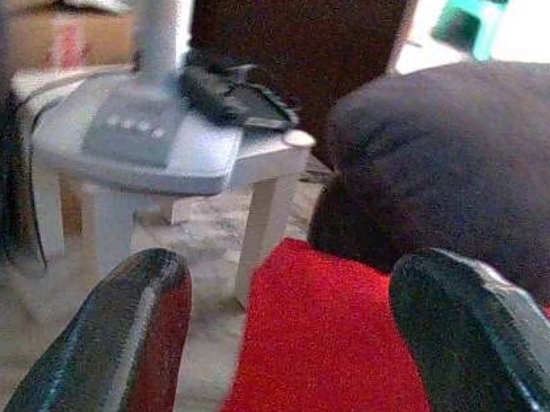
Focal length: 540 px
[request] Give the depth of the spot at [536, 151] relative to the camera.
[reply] Approx. 356 millimeters
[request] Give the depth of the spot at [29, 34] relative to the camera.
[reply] Approx. 823 millimeters
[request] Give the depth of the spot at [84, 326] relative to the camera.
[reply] Approx. 69 millimeters
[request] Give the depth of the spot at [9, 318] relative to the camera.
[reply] Approx. 836 millimeters
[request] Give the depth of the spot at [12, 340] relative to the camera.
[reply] Approx. 808 millimeters
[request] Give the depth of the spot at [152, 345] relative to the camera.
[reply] Approx. 70 millimeters
